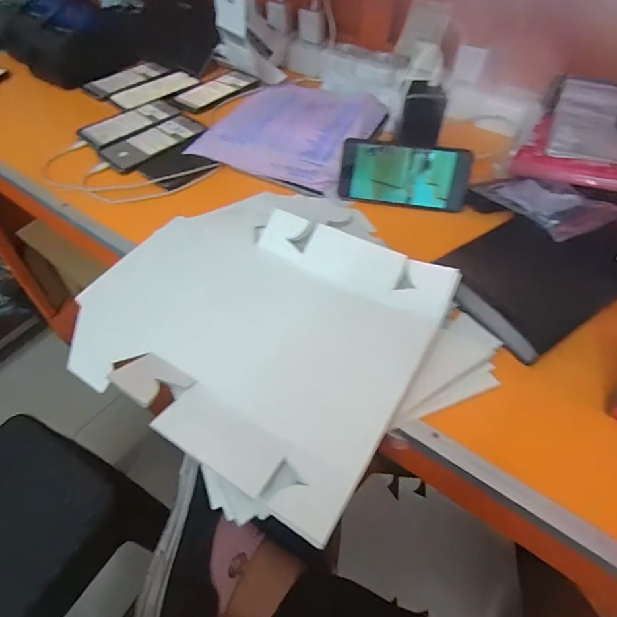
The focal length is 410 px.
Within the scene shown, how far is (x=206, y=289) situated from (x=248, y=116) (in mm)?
360

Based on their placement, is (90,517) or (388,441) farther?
(90,517)

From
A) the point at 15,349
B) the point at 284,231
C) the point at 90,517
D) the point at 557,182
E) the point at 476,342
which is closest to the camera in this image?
the point at 476,342

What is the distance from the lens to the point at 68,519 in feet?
2.12

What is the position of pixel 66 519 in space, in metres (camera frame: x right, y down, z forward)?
(-0.379, 0.328, 0.646)

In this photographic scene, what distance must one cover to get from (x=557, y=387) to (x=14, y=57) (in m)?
1.10

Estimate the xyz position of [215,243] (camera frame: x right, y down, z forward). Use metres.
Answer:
(-0.114, -0.080, 0.495)

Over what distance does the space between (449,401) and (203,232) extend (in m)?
0.33

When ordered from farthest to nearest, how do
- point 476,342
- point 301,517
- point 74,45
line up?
point 74,45 → point 476,342 → point 301,517

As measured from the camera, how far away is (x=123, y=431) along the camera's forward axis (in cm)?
119.3

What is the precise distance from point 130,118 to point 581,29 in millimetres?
687

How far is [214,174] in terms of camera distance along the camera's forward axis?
1.960 ft

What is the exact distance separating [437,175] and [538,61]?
0.27m

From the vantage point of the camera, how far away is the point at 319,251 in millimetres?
474

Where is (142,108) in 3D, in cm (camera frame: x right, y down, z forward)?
(-29.2, -35.1, 70.0)

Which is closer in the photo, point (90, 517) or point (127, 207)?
point (127, 207)

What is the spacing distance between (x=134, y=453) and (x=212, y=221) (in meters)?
0.92

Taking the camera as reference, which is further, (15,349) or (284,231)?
(15,349)

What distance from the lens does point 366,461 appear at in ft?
1.09

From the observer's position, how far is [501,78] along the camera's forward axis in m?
0.65

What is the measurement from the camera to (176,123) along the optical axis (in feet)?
2.22

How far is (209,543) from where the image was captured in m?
0.45

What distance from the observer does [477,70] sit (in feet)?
2.19
